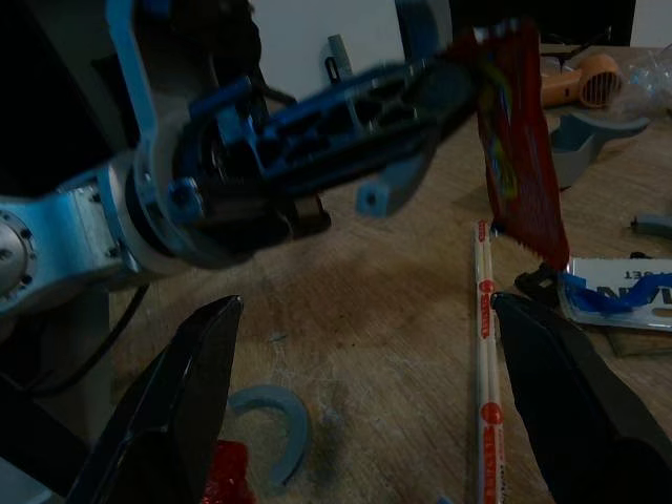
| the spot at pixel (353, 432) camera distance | 20.6 centimetres |
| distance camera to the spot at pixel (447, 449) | 18.9 centimetres |
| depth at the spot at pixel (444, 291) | 27.2 centimetres |
